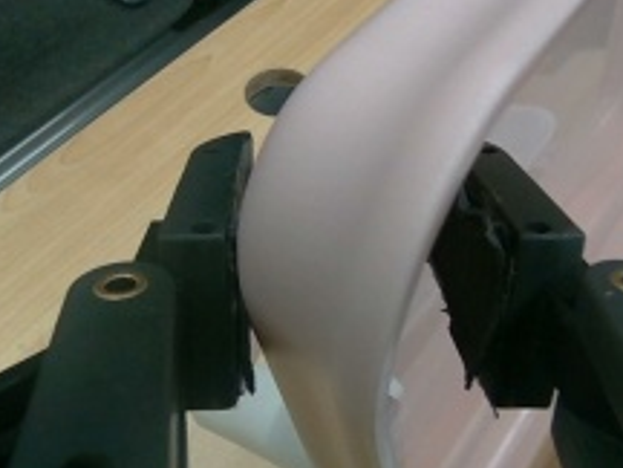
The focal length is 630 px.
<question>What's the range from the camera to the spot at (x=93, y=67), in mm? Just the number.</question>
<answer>1448</answer>
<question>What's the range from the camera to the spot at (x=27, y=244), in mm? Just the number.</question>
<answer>382</answer>
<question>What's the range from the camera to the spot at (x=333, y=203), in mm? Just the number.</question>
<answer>76</answer>
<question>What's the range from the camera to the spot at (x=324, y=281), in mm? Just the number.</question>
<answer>77</answer>
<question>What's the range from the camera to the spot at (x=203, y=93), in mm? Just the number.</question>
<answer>452</answer>
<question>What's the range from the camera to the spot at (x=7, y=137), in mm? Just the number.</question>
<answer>1328</answer>
